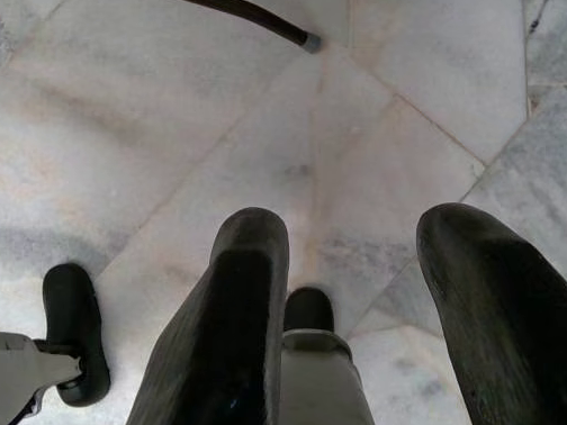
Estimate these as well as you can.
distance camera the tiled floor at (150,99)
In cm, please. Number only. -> 65.0
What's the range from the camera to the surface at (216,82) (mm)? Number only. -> 648
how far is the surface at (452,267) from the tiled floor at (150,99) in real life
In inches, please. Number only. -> 24.9
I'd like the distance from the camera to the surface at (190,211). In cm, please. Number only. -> 64.2
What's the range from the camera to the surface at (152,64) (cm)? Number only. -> 65.1
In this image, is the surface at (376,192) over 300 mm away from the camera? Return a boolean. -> True
